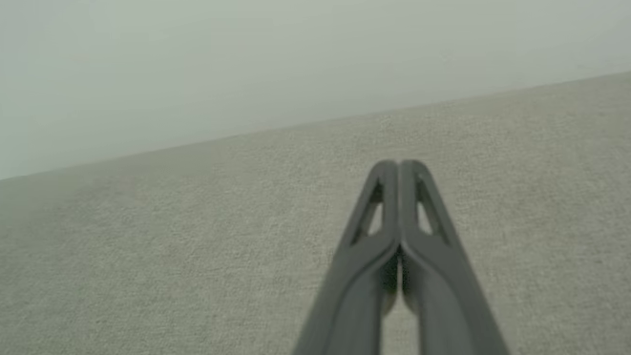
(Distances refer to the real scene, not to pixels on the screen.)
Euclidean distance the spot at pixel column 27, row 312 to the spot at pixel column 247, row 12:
45.5 centimeters.
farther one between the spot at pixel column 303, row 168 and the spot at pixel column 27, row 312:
The spot at pixel column 303, row 168.
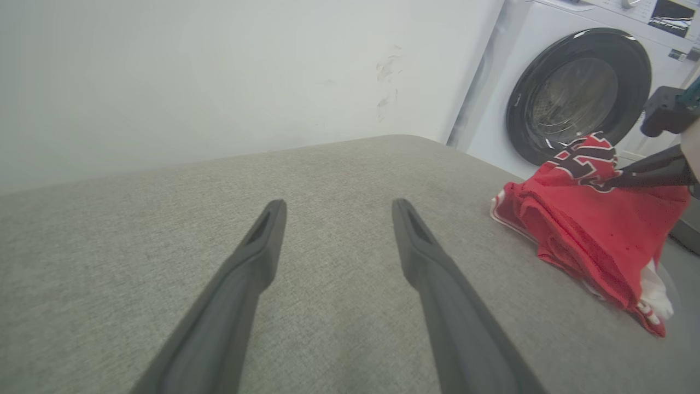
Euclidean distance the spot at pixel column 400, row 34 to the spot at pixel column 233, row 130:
50.6 centimeters.
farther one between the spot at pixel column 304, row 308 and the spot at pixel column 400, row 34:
The spot at pixel column 400, row 34.
